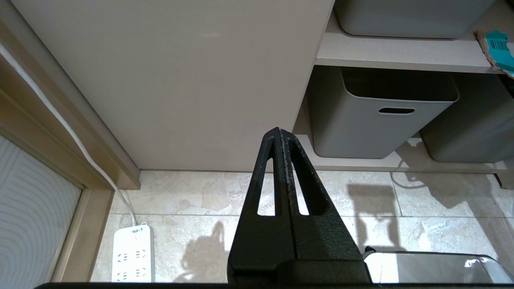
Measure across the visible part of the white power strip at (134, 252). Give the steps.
Physical size ≈ 10.3 cm
Edge pixels: (113, 252), (152, 252)
Size in pixels = 152 − 113 = 39 px
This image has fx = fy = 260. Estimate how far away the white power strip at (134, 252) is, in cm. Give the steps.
Depth = focal length × physical size / size in pixels = 260 × 10.3 / 39 = 68.7 cm
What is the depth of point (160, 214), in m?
0.757
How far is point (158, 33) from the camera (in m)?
0.375
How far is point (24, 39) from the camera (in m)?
0.359
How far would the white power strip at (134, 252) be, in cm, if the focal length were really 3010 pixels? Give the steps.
Depth = focal length × physical size / size in pixels = 3010 × 10.3 / 39 = 794.9 cm
